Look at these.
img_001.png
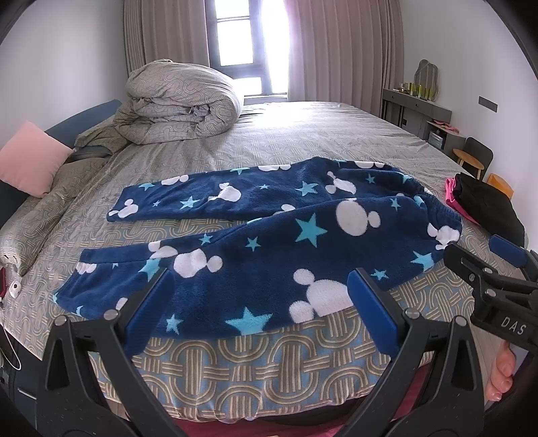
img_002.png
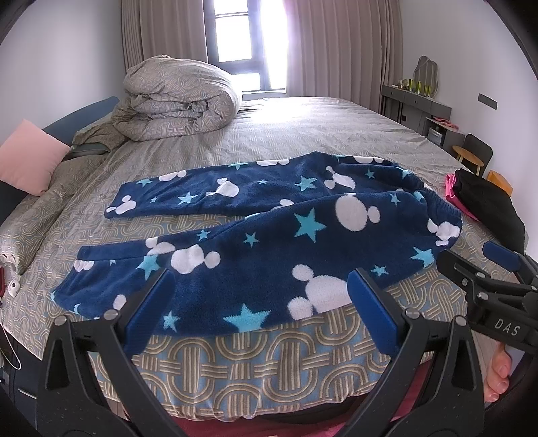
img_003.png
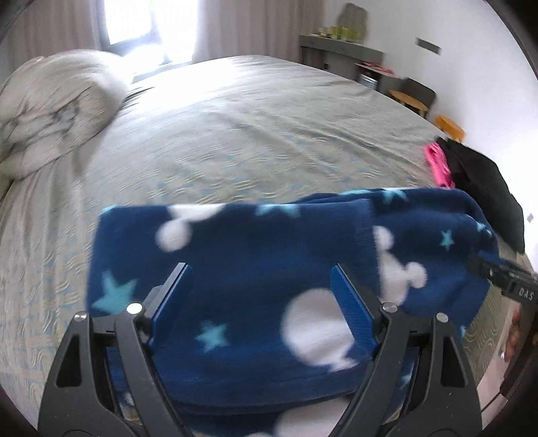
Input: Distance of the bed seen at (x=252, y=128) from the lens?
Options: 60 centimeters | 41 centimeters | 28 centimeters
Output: 41 centimeters
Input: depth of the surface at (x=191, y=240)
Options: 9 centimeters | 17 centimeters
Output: 17 centimeters
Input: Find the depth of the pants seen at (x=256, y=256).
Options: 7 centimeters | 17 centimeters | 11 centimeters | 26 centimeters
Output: 17 centimeters
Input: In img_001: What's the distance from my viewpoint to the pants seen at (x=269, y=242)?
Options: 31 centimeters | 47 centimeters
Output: 31 centimeters
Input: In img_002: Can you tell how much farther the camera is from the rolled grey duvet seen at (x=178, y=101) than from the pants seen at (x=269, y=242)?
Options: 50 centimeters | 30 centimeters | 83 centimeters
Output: 50 centimeters
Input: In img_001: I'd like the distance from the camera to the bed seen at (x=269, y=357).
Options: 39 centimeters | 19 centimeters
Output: 19 centimeters
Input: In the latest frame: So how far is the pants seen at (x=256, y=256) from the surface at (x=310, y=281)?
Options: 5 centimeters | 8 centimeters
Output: 5 centimeters
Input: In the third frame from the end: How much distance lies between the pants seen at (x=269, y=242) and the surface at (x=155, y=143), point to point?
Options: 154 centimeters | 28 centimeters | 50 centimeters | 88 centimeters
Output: 88 centimeters
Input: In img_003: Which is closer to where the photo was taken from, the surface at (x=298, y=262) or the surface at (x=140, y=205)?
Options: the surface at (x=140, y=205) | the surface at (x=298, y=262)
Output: the surface at (x=298, y=262)
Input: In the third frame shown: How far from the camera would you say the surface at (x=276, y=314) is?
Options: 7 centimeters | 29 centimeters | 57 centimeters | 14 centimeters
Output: 14 centimeters
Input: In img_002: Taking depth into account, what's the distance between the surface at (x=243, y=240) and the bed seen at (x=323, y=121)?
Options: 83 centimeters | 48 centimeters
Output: 83 centimeters
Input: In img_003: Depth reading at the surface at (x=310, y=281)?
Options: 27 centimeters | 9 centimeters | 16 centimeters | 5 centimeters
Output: 16 centimeters
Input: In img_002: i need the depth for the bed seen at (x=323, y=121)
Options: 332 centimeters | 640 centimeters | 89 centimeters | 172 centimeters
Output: 89 centimeters
